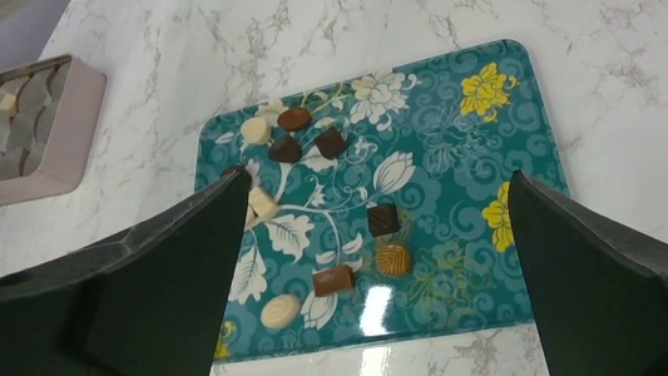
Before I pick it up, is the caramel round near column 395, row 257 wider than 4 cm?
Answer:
no
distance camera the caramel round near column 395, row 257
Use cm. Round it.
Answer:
Depth: 43 cm.
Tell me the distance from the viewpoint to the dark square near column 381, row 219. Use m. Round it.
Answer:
I'd say 0.45 m.
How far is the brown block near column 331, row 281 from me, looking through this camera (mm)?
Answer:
About 437 mm.
